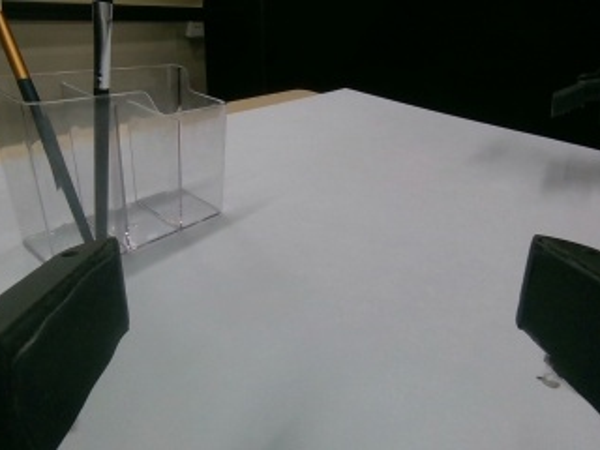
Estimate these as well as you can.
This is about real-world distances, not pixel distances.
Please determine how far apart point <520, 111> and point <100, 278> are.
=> 130.2 centimetres
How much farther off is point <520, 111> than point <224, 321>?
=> 93.9 centimetres
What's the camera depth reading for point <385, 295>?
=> 25.5 centimetres
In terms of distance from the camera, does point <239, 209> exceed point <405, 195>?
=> no
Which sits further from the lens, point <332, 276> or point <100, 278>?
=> point <332, 276>
